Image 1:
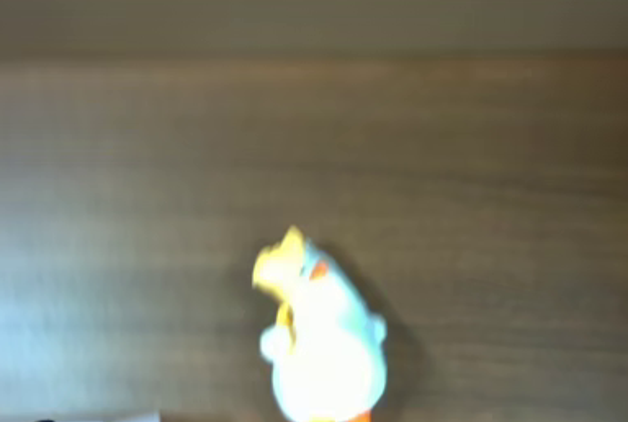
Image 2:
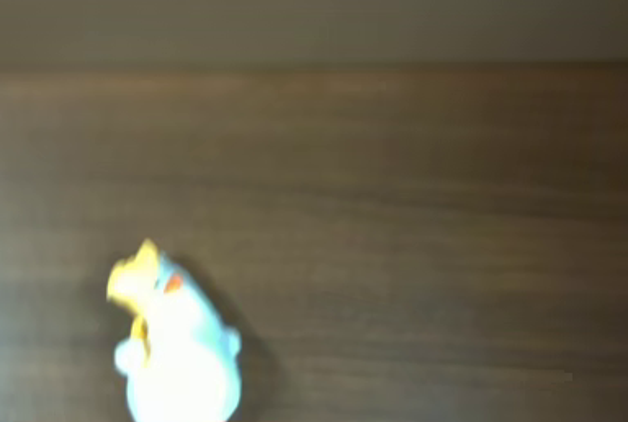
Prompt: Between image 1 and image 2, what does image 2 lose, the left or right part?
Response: left

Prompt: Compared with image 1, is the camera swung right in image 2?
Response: yes

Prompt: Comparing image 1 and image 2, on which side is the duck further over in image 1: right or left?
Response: right

